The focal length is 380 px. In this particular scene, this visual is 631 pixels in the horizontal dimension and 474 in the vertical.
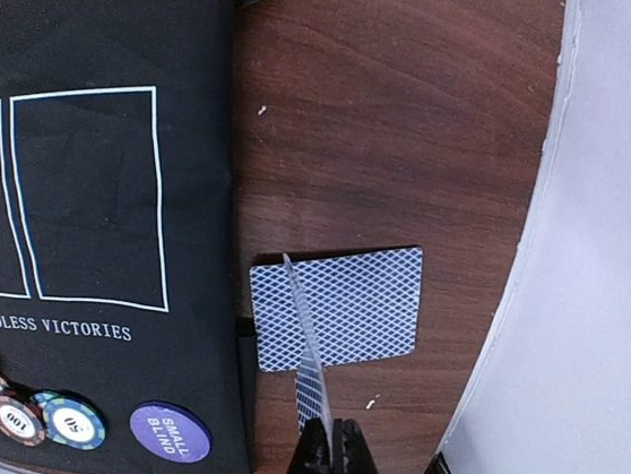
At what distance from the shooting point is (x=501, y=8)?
15.4 cm

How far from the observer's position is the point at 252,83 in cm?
14.8

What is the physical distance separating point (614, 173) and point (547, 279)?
90mm

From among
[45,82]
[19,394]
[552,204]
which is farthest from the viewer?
[552,204]

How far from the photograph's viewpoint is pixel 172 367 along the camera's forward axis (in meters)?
0.170

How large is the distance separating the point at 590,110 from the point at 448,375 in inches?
7.92

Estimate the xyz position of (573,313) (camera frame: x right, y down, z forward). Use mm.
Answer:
(173, 53, 215)

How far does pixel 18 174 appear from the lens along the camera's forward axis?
133mm

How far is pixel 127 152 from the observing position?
0.136 m

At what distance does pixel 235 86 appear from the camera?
147 millimetres

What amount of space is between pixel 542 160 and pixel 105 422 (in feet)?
0.949

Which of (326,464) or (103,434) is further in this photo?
(103,434)

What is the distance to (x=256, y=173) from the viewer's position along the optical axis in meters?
0.161

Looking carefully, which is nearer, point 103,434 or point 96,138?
point 96,138

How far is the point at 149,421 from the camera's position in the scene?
7.03 inches

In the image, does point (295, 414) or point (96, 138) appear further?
point (295, 414)

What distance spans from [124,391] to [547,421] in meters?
0.274

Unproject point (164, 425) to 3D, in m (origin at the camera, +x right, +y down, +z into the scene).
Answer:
(-0.082, 0.102, 0.179)

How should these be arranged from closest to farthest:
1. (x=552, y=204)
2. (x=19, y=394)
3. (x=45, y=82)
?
(x=45, y=82) < (x=19, y=394) < (x=552, y=204)

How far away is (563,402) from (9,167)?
346mm

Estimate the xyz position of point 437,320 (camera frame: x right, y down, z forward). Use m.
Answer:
(0.068, 0.047, 0.205)

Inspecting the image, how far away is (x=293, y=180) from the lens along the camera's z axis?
0.165 meters

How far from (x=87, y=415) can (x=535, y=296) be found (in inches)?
12.00
